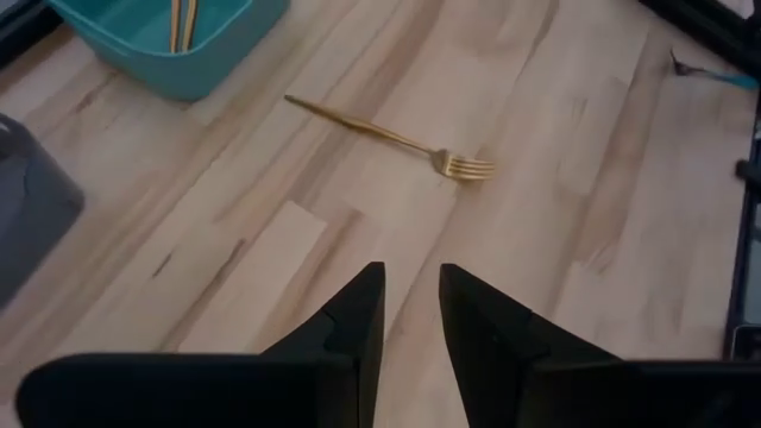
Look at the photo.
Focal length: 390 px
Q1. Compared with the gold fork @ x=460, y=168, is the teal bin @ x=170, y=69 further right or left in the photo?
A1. left

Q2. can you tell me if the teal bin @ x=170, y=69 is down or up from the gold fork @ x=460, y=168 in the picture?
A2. up

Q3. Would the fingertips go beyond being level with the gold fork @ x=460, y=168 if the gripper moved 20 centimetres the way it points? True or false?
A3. false

